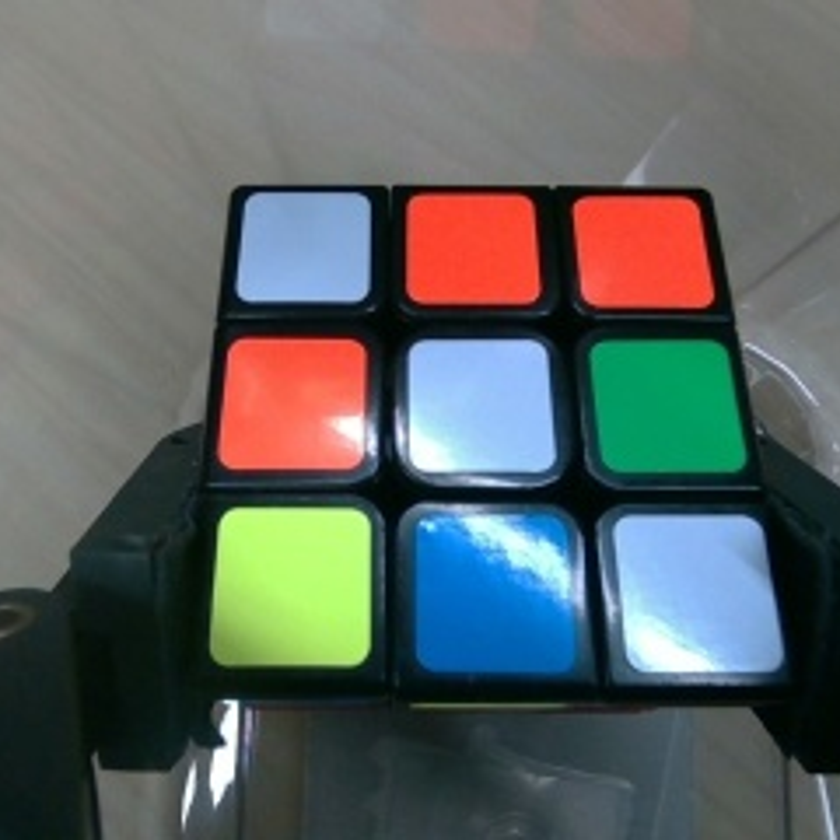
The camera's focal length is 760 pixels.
1. I'd like to know the width of the cube @ 474,428.
(a) 5.7 centimeters (b) 2.8 centimeters
(a) 5.7 centimeters
2. Along the viewing direction, how far away is the cube @ 474,428?
(a) 16.9 centimeters (b) 8.0 centimeters
(b) 8.0 centimeters
